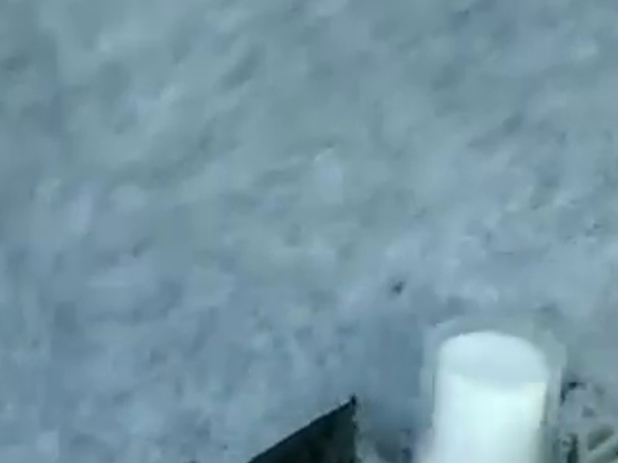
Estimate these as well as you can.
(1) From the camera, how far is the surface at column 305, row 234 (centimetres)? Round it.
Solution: From the viewpoint of this photo, the surface at column 305, row 234 is 10 cm away.
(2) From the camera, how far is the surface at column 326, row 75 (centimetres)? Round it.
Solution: From the viewpoint of this photo, the surface at column 326, row 75 is 10 cm away.
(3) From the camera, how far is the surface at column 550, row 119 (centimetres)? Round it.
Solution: From the viewpoint of this photo, the surface at column 550, row 119 is 10 cm away.
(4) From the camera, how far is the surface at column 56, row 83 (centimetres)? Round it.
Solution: From the viewpoint of this photo, the surface at column 56, row 83 is 10 cm away.
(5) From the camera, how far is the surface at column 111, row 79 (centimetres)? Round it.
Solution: From the viewpoint of this photo, the surface at column 111, row 79 is 10 cm away.
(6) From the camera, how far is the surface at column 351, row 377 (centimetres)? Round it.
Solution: From the viewpoint of this photo, the surface at column 351, row 377 is 11 cm away.
